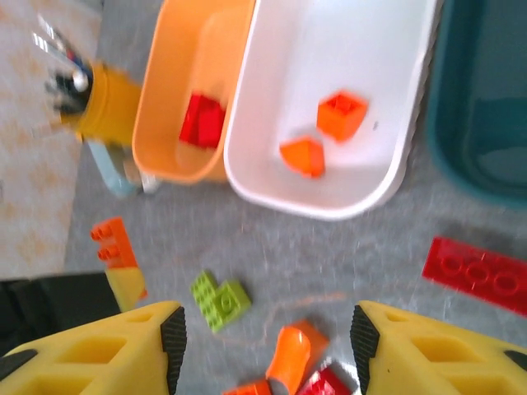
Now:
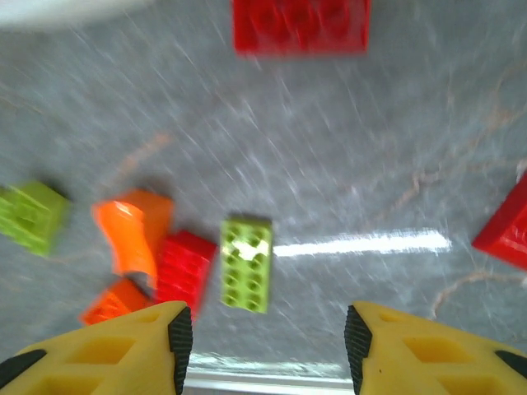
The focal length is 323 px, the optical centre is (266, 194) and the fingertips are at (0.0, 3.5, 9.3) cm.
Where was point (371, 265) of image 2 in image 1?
out of view
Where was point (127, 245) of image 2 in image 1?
[285, 361]
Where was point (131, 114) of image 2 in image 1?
[323, 271]
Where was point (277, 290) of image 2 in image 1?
out of view
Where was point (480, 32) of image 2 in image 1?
out of view
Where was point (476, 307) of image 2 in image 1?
out of view
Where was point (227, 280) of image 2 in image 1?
out of view
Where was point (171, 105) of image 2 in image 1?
[355, 278]
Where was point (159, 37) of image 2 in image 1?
[365, 234]
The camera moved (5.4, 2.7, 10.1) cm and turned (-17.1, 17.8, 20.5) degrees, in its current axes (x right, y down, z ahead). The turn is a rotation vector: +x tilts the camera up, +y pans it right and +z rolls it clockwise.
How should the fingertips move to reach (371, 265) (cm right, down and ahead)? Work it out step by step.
In image 1: out of view, so can't triangulate
Depth ≈ 19.6 cm
Right of the camera = (x - centre x) * depth / focal length = (371 - 266) * 19.6 / 323 = 6.4 cm
Down from the camera = (y - centre y) * depth / focal length = (265 - 194) * 19.6 / 323 = 4.3 cm
Offset = (right, down, depth) - fingertips = (6.4, 4.3, 19.6) - (0.0, 3.5, 9.3) = (6.4, 0.8, 10.3) cm
Between the fingers? no
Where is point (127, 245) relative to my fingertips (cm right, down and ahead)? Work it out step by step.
In image 1: (285, 361)
Lens distortion: small
With the camera's turn undone = (285, 361) rotated by (17.1, -17.8, -20.5) degrees = (224, 256)
Shift in x = 224 - 127 = 97 px
Pixels from centre = 224 - 266 = -42 px
Depth = (focal length * move right - pixels from centre * move ahead) / shift = (323 * 5.4 - (-42) * 10.1) / 97 = (1744.2 - (-424.2)) / 97 = 2168.4 / 97 = 22.4 cm
Right of the camera = (x - centre x) * depth / focal length = (127 - 266) * 22.4 / 323 = -9.6 cm
Down from the camera = (y - centre y) * depth / focal length = (245 - 194) * 22.4 / 323 = 3.5 cm
Offset = (right, down, depth) - fingertips = (-9.6, 3.5, 22.4) - (0.0, 3.5, 9.3) = (-9.6, 0.0, 13.1) cm
Between the fingers? no
